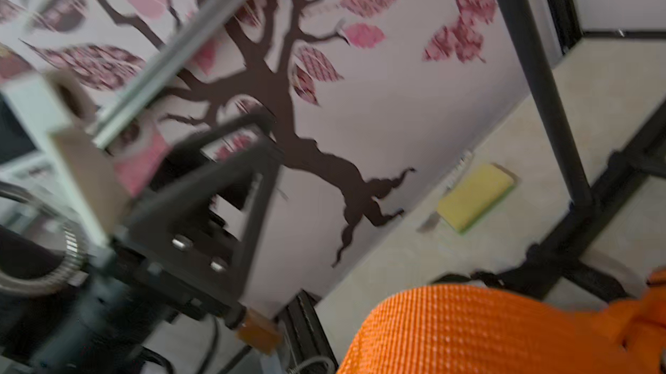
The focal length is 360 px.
how long is the thing, the sponge @ [489, 183]
1: 11.8 cm 2: 5.6 cm 3: 2.7 cm 4: 1.3 cm
1
Estimate the camera's range to the sponge @ [489, 183].
1: 57.4 cm 2: 40.4 cm
1
